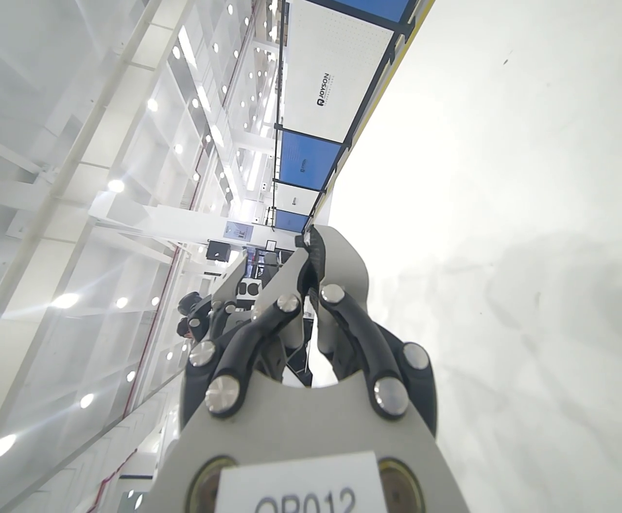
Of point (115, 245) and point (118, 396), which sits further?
point (118, 396)

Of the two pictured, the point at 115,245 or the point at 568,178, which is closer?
the point at 568,178

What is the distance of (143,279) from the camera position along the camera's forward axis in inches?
226.15

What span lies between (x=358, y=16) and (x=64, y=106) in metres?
4.619

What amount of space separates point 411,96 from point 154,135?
633.1 centimetres

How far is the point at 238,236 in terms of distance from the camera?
541.9 centimetres

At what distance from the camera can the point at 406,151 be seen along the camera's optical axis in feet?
0.964

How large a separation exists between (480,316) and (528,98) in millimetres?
150

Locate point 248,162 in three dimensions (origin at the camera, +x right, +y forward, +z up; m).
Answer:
(-2.002, 6.707, 2.541)

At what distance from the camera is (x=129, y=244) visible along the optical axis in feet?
16.806

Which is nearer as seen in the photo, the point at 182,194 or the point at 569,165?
the point at 569,165

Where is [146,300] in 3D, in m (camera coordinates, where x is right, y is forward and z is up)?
(-4.635, 5.959, -1.521)

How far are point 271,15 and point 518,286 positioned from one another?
9032 mm

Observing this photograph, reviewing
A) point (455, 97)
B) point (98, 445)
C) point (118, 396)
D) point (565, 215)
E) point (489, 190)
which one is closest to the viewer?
point (565, 215)

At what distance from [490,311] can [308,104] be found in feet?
9.780

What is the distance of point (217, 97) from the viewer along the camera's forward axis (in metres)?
5.921

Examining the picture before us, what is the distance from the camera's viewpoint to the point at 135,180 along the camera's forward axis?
4607 millimetres

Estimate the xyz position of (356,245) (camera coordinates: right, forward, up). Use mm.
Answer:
(81, 417, 1)

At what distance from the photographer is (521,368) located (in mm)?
123

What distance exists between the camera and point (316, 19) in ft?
6.145

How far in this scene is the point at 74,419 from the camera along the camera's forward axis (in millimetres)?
4558

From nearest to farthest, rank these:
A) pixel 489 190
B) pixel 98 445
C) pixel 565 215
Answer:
1. pixel 565 215
2. pixel 489 190
3. pixel 98 445

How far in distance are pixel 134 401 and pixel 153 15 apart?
9077 mm
